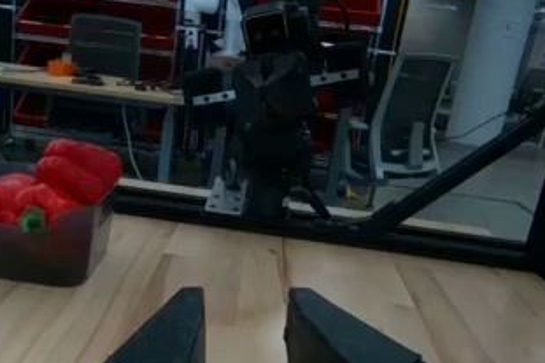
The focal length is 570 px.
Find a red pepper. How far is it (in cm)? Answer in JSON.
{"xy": [63, 176], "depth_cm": 56.3}
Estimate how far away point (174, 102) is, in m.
2.756
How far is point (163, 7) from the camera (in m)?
3.427
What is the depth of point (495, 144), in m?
0.696
